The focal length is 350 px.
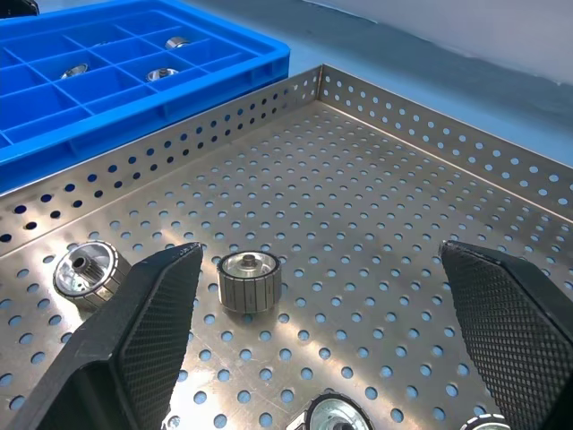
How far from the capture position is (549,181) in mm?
286

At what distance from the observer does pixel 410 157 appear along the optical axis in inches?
13.35

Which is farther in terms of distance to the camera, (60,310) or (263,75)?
(263,75)

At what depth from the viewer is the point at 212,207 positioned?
0.902 ft

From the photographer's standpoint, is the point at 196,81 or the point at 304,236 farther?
the point at 196,81

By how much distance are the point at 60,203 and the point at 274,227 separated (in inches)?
5.96

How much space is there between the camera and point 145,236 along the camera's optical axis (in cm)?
25.1

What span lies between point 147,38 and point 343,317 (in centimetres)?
38.8

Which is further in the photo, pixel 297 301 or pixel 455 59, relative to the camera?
pixel 455 59

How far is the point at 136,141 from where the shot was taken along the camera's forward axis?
262 mm

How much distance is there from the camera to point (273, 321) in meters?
0.211

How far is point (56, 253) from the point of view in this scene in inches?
9.24

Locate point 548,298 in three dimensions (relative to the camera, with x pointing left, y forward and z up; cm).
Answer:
(-5.1, 6.7, -1.6)

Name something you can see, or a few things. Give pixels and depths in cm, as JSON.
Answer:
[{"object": "roller", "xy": [249, 280], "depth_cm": 19.0}]

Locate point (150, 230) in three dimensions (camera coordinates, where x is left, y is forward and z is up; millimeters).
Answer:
(96, 254, -9)

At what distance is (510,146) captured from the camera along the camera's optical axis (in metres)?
0.294

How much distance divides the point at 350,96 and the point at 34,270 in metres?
0.322

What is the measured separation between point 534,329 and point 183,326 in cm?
7.5
